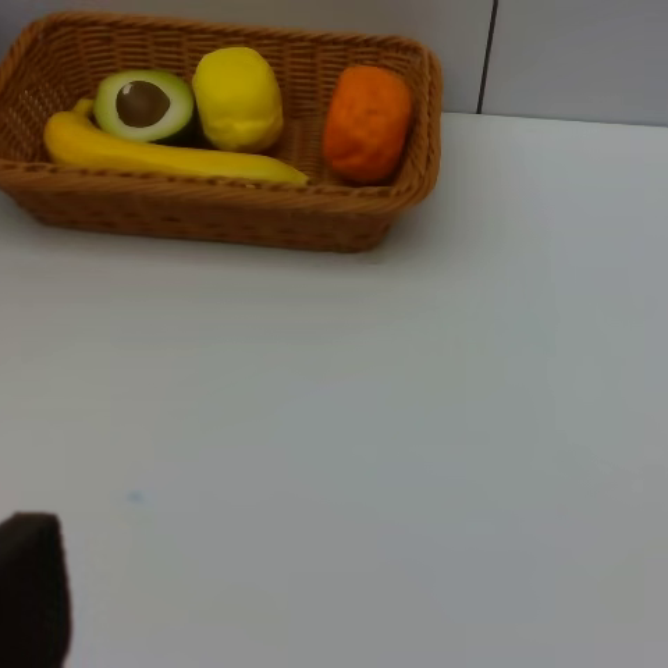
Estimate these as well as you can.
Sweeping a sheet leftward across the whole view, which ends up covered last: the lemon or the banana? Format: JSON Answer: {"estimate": "the banana"}
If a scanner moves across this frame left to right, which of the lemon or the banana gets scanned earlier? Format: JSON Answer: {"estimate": "the banana"}
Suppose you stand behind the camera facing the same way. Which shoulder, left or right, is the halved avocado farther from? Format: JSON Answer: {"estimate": "right"}
